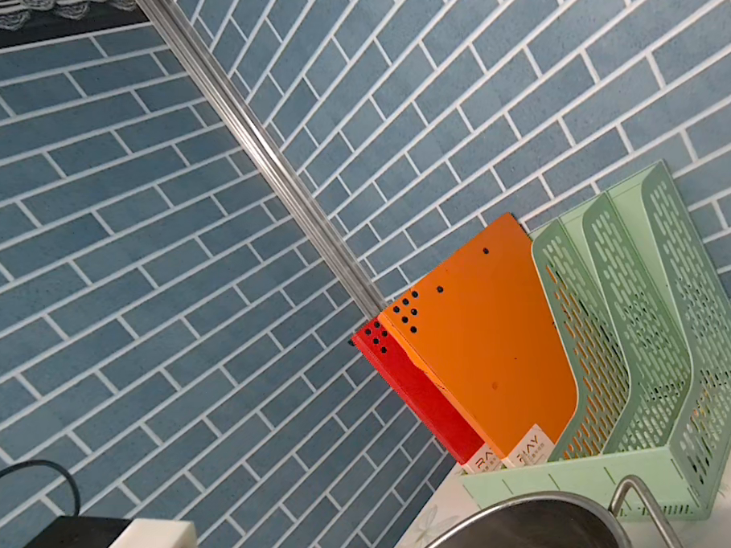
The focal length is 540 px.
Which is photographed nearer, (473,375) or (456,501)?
(473,375)

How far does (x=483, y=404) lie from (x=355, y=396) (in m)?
0.390

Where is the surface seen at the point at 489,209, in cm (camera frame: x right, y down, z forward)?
(18.4, -8.8, 79.7)

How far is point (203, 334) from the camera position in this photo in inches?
35.98

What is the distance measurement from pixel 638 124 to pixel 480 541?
1.529 feet

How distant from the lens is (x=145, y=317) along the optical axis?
0.886 meters

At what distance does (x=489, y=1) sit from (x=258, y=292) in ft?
1.804

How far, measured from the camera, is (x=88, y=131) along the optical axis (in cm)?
94.3

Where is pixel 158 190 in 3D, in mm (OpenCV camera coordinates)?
(-288, -106, 959)

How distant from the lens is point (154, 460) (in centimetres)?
82.5

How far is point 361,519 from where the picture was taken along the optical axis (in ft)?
3.029

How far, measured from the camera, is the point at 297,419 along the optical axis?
3.060ft

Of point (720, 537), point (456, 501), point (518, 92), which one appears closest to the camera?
point (720, 537)

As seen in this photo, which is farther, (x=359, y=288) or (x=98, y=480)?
(x=359, y=288)

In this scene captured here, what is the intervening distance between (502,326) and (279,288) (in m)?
0.444

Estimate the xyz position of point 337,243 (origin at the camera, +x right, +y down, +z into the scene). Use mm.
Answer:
(-39, -47, 1060)

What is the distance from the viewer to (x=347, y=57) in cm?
85.4

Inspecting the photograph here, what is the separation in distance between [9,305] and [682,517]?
83.3 centimetres

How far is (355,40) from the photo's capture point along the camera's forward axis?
0.828 m

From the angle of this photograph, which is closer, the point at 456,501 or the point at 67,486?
the point at 67,486

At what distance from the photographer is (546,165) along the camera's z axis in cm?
70.1

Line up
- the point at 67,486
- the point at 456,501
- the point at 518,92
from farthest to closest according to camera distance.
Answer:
1. the point at 456,501
2. the point at 67,486
3. the point at 518,92

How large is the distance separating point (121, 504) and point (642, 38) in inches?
32.50
